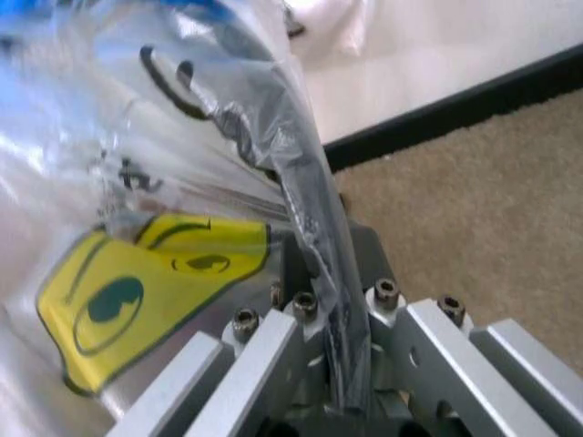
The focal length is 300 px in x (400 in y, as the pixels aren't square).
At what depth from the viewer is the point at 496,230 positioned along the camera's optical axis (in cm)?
36.0

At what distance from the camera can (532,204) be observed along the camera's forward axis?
0.352 m

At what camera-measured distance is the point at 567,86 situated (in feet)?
1.224

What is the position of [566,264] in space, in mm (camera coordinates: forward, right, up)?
(312, 297, -36)

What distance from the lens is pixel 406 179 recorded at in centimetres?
45.1

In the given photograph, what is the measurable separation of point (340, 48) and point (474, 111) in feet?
0.757

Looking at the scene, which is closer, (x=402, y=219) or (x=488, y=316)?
(x=488, y=316)

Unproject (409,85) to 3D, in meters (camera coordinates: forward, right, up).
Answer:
(0.407, 0.168, 0.140)

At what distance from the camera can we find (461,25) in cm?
34.9

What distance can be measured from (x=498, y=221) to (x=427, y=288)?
0.345 feet

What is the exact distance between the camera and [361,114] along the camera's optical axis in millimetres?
449

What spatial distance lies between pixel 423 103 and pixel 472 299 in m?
0.212

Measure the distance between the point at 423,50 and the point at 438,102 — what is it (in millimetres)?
70

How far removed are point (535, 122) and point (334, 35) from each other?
0.963 ft

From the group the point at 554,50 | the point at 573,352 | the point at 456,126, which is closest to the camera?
the point at 573,352

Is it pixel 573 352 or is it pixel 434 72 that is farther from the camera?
pixel 434 72

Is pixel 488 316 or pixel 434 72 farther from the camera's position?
pixel 434 72

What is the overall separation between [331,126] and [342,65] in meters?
0.081

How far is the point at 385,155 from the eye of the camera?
48.3cm

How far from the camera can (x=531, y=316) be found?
30.9 cm

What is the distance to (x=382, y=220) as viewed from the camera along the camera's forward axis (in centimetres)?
44.6

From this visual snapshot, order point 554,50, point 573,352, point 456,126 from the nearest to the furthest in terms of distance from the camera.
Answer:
point 573,352, point 554,50, point 456,126

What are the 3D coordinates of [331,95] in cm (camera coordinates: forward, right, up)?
(43.5, 6.3, 13.8)
